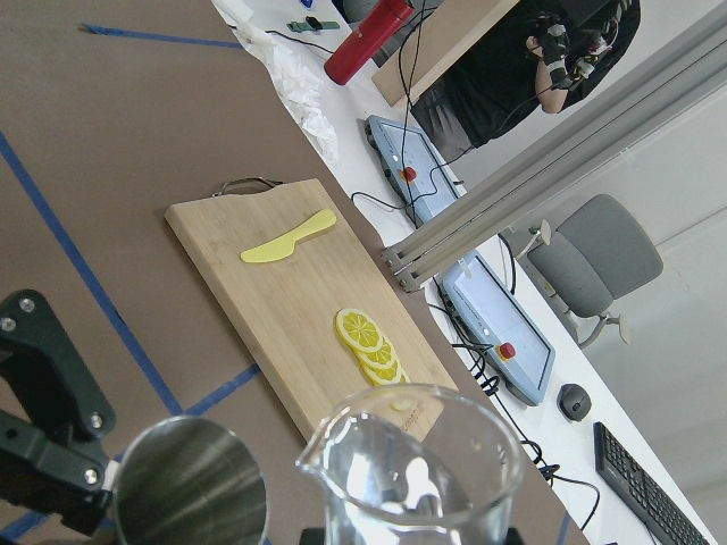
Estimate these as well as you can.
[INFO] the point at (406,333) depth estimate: 0.638 meters
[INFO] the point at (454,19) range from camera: 1.186 meters
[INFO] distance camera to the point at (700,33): 0.489 meters
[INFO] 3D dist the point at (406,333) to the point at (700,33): 0.425 meters
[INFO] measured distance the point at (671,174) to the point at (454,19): 1.471 meters
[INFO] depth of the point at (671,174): 2.179 meters
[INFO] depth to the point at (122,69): 0.562 meters
